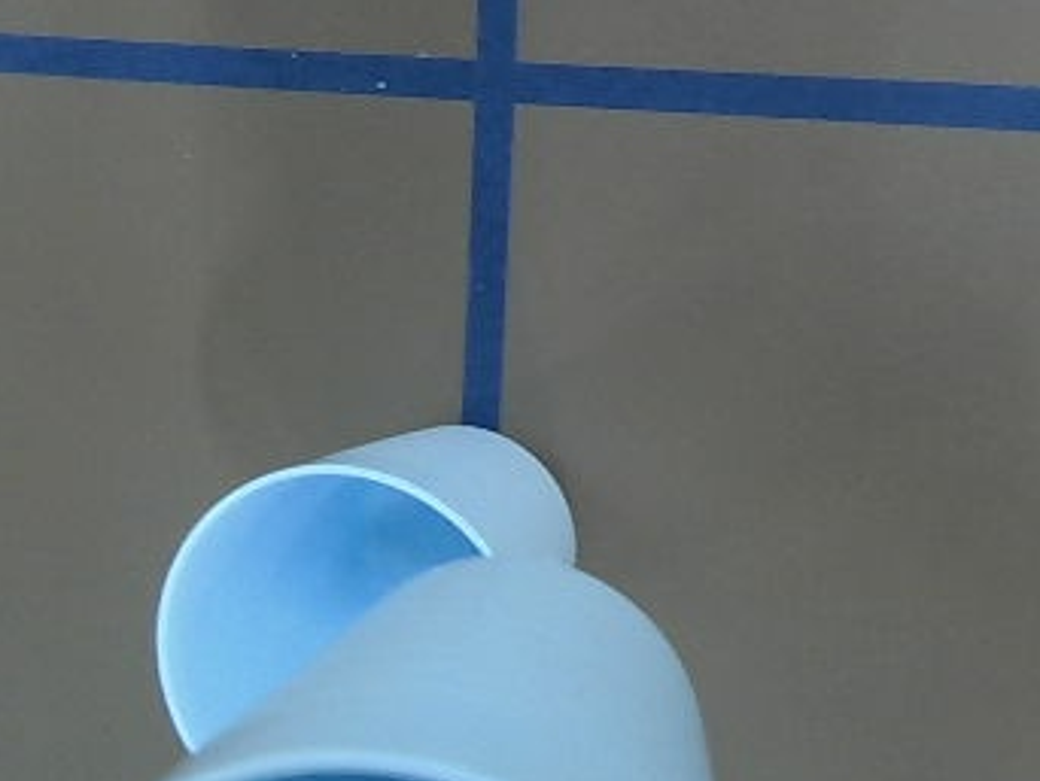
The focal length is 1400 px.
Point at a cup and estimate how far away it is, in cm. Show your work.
Location: (314, 542)
Edges: (156, 648), (534, 458)
Span in pixels = sqrt((534 - 156)^2 + (648 - 458)^2) = 423 px
True span ≈ 9.4 cm
Distance from the camera = focal length * true span / span in pixels = 1400 * 9.4 / 423 = 31.1 cm
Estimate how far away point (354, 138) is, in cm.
34.4
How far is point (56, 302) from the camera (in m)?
0.364
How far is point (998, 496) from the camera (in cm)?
32.1
